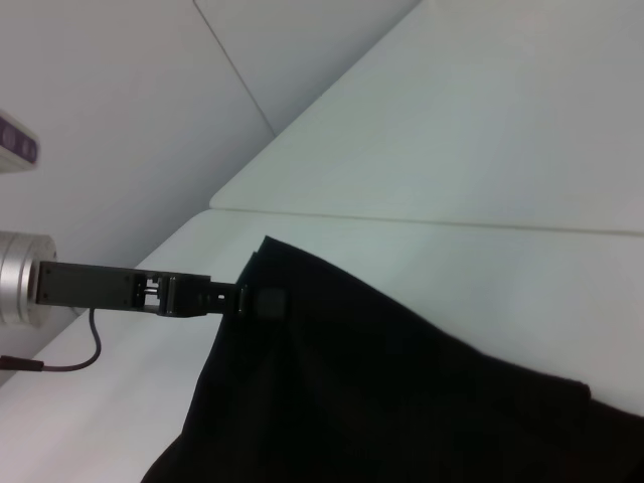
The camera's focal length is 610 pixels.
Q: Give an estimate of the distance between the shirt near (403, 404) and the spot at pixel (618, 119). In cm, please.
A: roughly 30.5 centimeters
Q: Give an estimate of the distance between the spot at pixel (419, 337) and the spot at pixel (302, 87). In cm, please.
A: roughly 65.5 centimeters
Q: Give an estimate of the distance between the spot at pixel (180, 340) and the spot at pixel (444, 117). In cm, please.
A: roughly 36.3 centimeters
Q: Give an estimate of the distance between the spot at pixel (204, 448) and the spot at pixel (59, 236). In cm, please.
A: roughly 48.4 centimeters
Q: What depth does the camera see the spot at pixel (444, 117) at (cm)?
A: roughly 66.8 centimeters
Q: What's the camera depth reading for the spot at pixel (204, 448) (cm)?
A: roughly 41.2 centimeters
